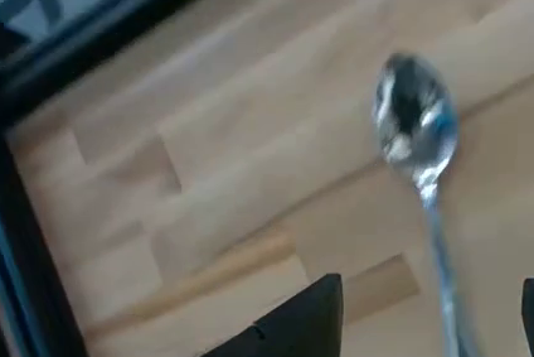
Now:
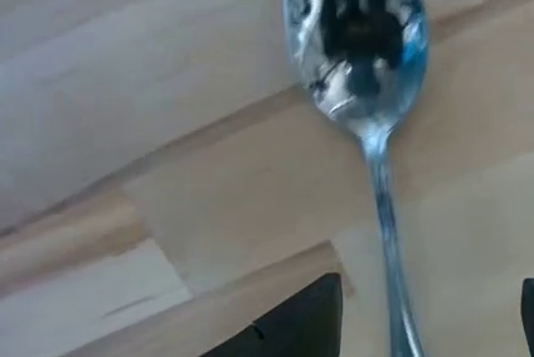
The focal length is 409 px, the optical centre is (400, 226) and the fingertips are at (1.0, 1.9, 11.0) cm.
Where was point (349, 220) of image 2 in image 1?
[414, 239]
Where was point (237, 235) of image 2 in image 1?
[344, 250]
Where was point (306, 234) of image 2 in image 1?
[386, 249]
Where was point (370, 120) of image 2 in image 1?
[422, 166]
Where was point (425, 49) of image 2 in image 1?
[453, 119]
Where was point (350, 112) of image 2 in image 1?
[409, 165]
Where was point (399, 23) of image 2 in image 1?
[422, 105]
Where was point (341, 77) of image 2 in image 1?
[402, 140]
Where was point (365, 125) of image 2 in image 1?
[419, 170]
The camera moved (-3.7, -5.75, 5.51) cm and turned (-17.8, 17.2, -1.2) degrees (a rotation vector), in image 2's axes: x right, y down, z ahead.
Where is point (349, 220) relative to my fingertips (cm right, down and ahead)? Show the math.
Same point in image 1: (414, 239)
Lens distortion: small
Corrected for the turn = (414, 239) rotated by (17.8, -17.2, 1.2) degrees = (287, 105)
Disparity in y = 105 - 220 = -115 px
Pixels from centre = 105 - 226 = -121 px
Depth = (focal length * move down - pixels from centre * move ahead) / disparity = (409 * (-5.75) - (-121) * 5.51) / (-115) = (-2351.75 - (-666.71)) / (-115) = -1685.04 / (-115) = 14.7 cm
Right of the camera = (x - centre x) * depth / focal length = (349 - 400) * 14.7 / 409 = -1.8 cm
Down from the camera = (y - centre y) * depth / focal length = (220 - 226) * 14.7 / 409 = -0.2 cm
Offset = (right, down, depth) - fingertips = (-1.8, -0.2, 14.7) - (1.0, 1.9, 11.0) = (-2.8, -2.1, 3.7) cm
Between the fingers? no
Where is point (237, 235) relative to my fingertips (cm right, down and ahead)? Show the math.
Same point in image 1: (344, 250)
Lens distortion: small
Corrected for the turn = (344, 250) rotated by (17.8, -17.2, 1.2) degrees = (205, 113)
Disparity in y = 113 - 235 = -122 px
Pixels from centre = 113 - 226 = -113 px
Depth = (focal length * move down - pixels from centre * move ahead) / disparity = (409 * (-5.75) - (-113) * 5.51) / (-122) = (-2351.75 - (-622.63)) / (-122) = -1729.12 / (-122) = 14.2 cm
Right of the camera = (x - centre x) * depth / focal length = (237 - 400) * 14.2 / 409 = -5.7 cm
Down from the camera = (y - centre y) * depth / focal length = (235 - 226) * 14.2 / 409 = 0.3 cm
Offset = (right, down, depth) - fingertips = (-5.7, 0.3, 14.2) - (1.0, 1.9, 11.0) = (-6.7, -1.6, 3.2) cm
Between the fingers? no
